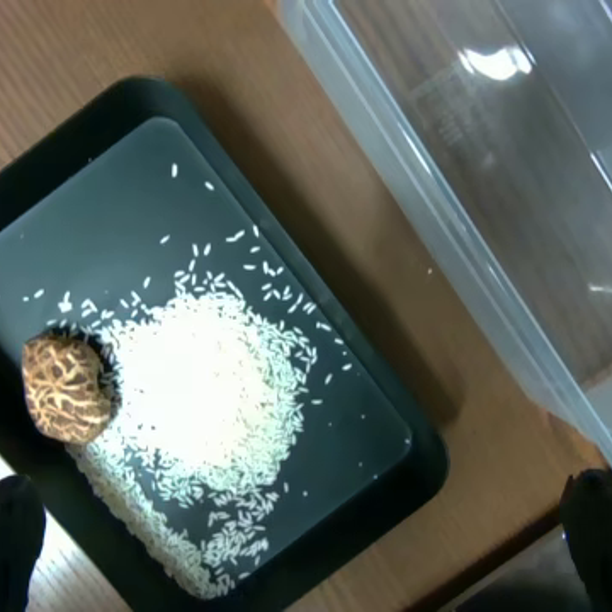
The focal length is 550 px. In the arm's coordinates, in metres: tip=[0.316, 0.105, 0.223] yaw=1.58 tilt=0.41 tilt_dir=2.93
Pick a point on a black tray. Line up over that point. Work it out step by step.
Black tray: pixel (99, 204)
Where the gripper would land: (265, 343)
Offset right in the image ≈ -0.094 m
Offset up in the image ≈ 0.079 m
Image right, in the arm's axes = (cos(yaw), sin(yaw)) = (cos(1.58), sin(1.58)) = (-0.009, 1.000)
Image up, in the arm's axes = (-sin(yaw), cos(yaw)) = (-1.000, -0.009)
Move = offset right × image right + offset up × image up = -0.094 × (-0.009, 1.000) + 0.079 × (-1.000, -0.009) = (-0.078, -0.095) m
New position = tip + move = (0.316, 0.105) + (-0.078, -0.095) = (0.238, 0.010) m
Length of the move = √((-0.078)² + (-0.095)²) = 0.123 m
Already lined up (within 0.02 m)? 0.123 ≥ 0.02, so no
